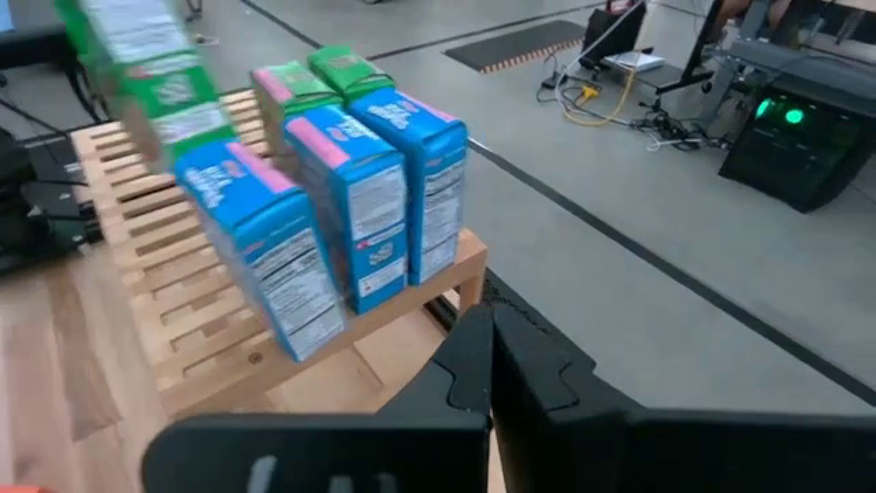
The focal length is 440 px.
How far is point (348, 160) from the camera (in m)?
0.24
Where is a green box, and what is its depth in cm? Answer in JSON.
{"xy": [351, 74], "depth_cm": 31.7}
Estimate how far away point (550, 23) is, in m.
4.13
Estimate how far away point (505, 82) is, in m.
3.12
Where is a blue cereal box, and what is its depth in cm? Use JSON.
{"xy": [253, 207], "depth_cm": 20.7}
